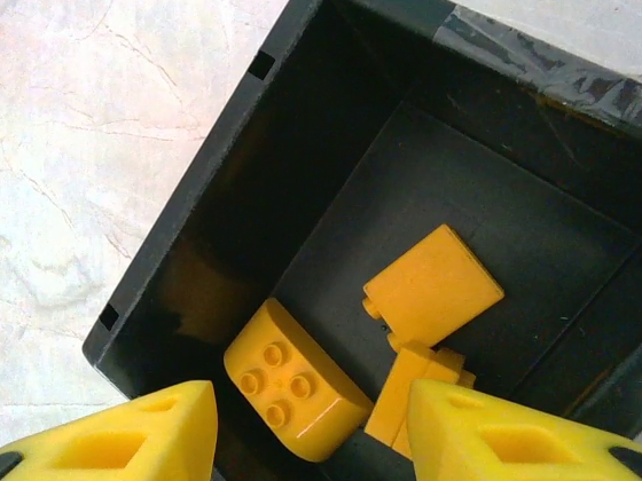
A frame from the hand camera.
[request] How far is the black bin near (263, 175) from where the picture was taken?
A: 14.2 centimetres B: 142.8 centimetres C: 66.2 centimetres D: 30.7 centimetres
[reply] A
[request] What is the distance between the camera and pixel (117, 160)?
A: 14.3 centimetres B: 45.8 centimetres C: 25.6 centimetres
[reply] C
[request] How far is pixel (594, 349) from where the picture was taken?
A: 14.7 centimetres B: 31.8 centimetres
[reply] A
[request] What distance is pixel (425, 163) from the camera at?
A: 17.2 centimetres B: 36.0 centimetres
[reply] A
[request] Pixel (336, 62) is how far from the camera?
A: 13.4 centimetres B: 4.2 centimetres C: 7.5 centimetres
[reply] A
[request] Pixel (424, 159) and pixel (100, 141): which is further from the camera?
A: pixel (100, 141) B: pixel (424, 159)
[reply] A
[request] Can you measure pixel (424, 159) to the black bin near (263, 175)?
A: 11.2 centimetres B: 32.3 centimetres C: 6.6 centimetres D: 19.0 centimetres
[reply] C
